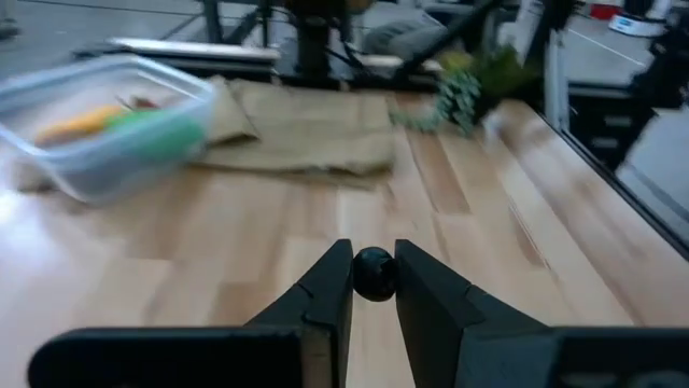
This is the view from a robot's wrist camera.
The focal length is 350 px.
**Estimate the distance from the camera to pixel (521, 63).
a. 77 cm
b. 43 cm
c. 247 cm
d. 138 cm**
b. 43 cm

**Is pixel (443, 192) less than 61 cm out from the lens?
a. Yes
b. No**
a. Yes

**i need the depth for pixel (335, 58)
a. 21 cm
b. 57 cm
c. 94 cm
d. 35 cm**
b. 57 cm

**How far into the scene is the tiny dark berry at (374, 274), counting from the camera?
a. 6 cm
b. 10 cm**
b. 10 cm

**What's the camera depth reading for pixel (564, 254)?
a. 57 cm
b. 195 cm
c. 30 cm
d. 105 cm**
c. 30 cm

**Quick one: depth of pixel (620, 82)?
a. 108 cm
b. 22 cm
c. 64 cm
d. 38 cm**
c. 64 cm

**Camera distance of pixel (371, 207)?
a. 22 cm
b. 14 cm
c. 34 cm**
c. 34 cm

**What's the spatial distance between pixel (521, 63) and the tiny dark berry at (374, 274)?
a. 28 cm
b. 43 cm
c. 12 cm
d. 18 cm**
b. 43 cm

